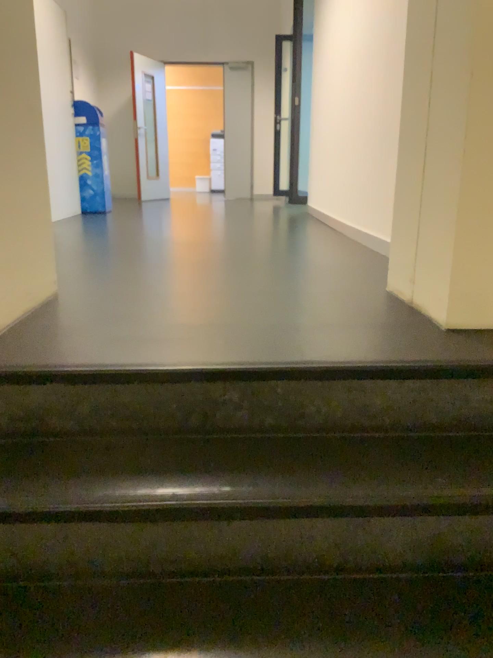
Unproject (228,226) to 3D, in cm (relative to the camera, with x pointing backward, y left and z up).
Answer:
(-411, 13, 71)

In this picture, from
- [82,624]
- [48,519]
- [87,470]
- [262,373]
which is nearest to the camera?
[82,624]

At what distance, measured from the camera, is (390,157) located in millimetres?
2785

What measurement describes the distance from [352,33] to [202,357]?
10.7 feet

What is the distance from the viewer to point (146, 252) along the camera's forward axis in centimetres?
293

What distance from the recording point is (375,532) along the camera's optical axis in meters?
1.06

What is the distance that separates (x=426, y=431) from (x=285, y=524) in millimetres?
439

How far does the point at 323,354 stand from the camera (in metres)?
1.32

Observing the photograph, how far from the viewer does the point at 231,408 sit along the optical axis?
1.28 meters

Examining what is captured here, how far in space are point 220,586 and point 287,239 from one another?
2.68 metres

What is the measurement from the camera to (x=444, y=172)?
5.04 feet

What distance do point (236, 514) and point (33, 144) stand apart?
122 cm

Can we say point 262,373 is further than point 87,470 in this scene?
Yes

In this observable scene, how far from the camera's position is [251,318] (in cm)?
166

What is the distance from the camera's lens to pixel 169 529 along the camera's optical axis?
104 centimetres

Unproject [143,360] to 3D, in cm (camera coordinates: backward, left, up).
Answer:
(-129, 24, -9)

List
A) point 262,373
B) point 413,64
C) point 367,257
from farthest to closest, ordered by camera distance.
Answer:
1. point 367,257
2. point 413,64
3. point 262,373

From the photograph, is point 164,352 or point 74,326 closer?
point 164,352

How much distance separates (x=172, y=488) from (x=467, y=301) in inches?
36.5

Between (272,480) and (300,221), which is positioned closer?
(272,480)

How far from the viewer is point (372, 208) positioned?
3.13 m

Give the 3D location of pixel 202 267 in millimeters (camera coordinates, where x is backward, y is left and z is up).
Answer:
(-2520, 195, 249)

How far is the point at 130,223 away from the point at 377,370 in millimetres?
3281
